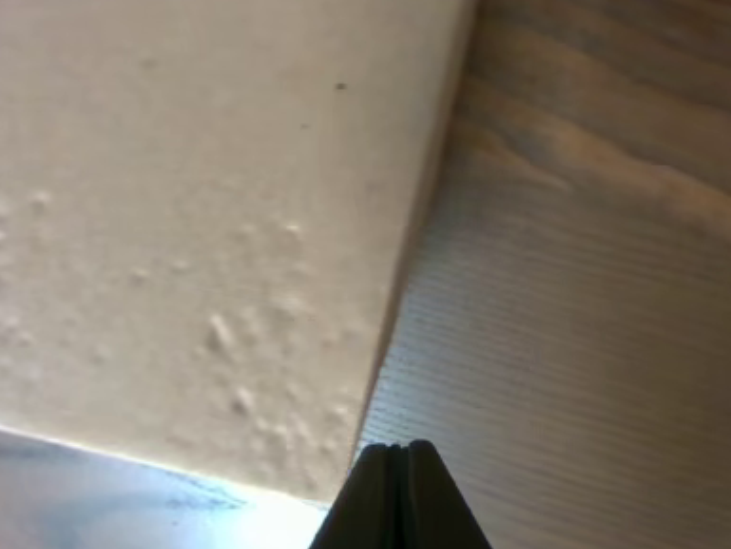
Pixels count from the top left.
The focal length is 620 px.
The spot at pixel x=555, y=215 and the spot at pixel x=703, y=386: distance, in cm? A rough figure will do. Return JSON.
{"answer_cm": 10}
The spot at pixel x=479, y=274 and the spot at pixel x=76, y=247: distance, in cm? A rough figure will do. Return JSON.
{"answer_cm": 16}
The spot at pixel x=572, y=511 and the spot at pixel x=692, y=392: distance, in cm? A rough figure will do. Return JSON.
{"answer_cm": 8}
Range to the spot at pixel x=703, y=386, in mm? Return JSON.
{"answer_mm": 253}
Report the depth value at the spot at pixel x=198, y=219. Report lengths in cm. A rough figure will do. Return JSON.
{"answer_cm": 14}
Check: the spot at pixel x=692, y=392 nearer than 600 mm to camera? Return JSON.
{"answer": true}
